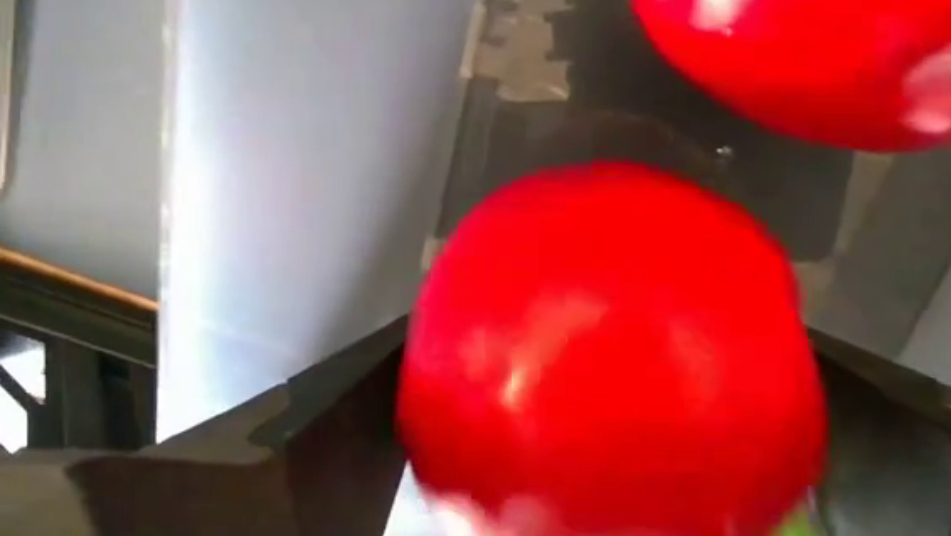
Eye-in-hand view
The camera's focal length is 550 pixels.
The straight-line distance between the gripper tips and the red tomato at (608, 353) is four centimetres.
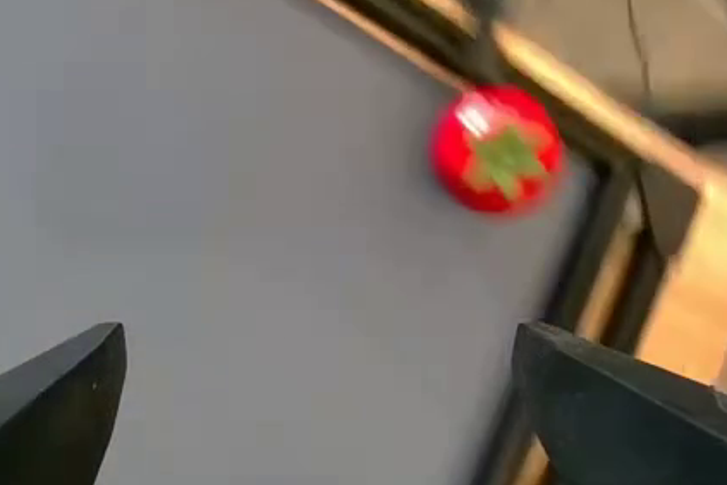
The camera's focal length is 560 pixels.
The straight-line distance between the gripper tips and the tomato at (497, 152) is twenty-four centimetres.
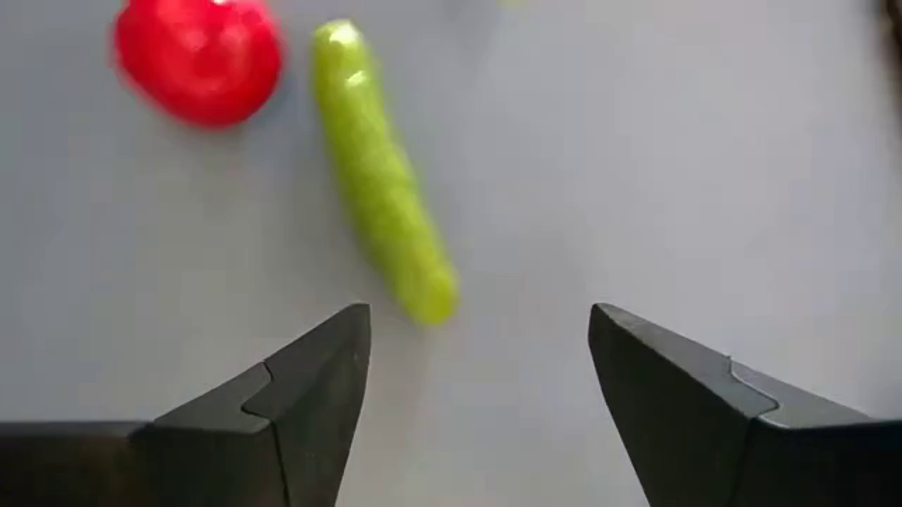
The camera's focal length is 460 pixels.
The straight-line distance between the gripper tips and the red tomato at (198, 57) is seventeen centimetres.
